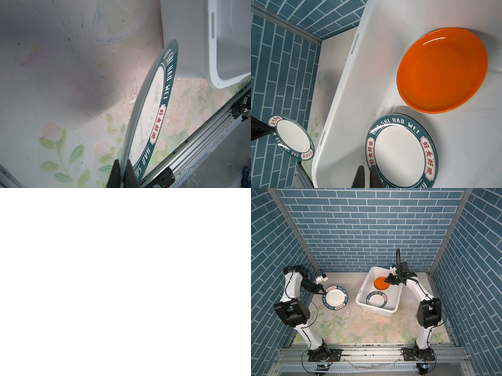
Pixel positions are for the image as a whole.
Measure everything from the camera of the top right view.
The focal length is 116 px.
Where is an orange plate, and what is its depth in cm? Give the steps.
Pixel: (442, 70)
Opposite edges: (418, 39), (465, 101)
Span in pixels = √((465 - 418)² + (101 - 39)²) = 78 px
Physical span ≈ 14.8 cm
Distance = focal length · physical span / span in pixels = 116 · 14.8 / 78 = 22.0 cm
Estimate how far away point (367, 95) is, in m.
0.29
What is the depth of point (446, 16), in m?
0.20
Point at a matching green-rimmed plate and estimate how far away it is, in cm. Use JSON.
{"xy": [400, 157], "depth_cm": 28.8}
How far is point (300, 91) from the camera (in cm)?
68.7
